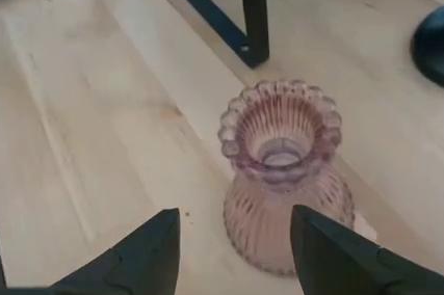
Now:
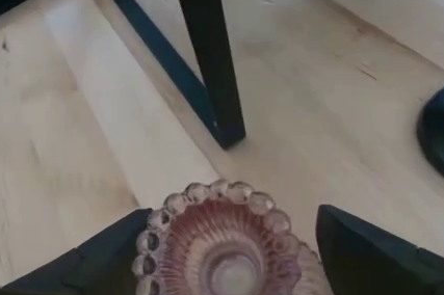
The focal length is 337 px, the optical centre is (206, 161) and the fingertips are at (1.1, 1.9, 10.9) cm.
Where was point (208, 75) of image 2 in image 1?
[247, 6]
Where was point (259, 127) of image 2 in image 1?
[281, 51]
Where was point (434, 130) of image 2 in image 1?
[422, 45]
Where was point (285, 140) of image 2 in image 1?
[302, 60]
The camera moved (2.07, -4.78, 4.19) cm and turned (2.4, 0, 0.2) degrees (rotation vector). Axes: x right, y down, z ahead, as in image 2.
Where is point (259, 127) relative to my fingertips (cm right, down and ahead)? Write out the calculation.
In image 1: (281, 51)
Lens distortion: small
Corrected for the turn = (281, 51) rotated by (-2.4, 0, -0.2) degrees = (280, 66)
Parallax in y = 66 - 127 = -61 px
Pixels from centre = 66 - 161 = -95 px
Depth = (focal length · move down - pixels from centre · move ahead) / parallax = (337 · (-4.78) - (-95) · 4.19) / (-61) = (-1610.86 - (-398.05)) / (-61) = -1212.81 / (-61) = 19.9 cm
Right of the camera = (x - centre x) · depth / focal length = (259 - 206) · 19.9 / 337 = 3.1 cm
Down from the camera = (y - centre y) · depth / focal length = (127 - 161) · 19.9 / 337 = -2.0 cm
From the fingertips = (right, down, depth) - fingertips = (3.1, -2.0, 19.9) - (1.1, 1.9, 10.9) = (2.0, -3.9, 9.0) cm
Is that point where the fingertips would close? no
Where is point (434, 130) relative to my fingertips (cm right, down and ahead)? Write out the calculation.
In image 1: (422, 45)
Lens distortion: small
Corrected for the turn = (422, 45) rotated by (-2.4, 0, -0.2) degrees = (419, 60)
Parallax in y = 60 - 130 = -70 px
Pixels from centre = 60 - 161 = -101 px
Depth = (focal length · move down - pixels from centre · move ahead) / parallax = (337 · (-4.78) - (-101) · 4.19) / (-70) = (-1610.86 - (-423.19)) / (-70) = -1187.67 / (-70) = 17.0 cm
Right of the camera = (x - centre x) · depth / focal length = (434 - 206) · 17.0 / 337 = 11.5 cm
Down from the camera = (y - centre y) · depth / focal length = (130 - 161) · 17.0 / 337 = -1.6 cm
From the fingertips = (right, down, depth) - fingertips = (11.5, -1.6, 17.0) - (1.1, 1.9, 10.9) = (10.4, -3.5, 6.1) cm
Is that point where the fingertips would close? no
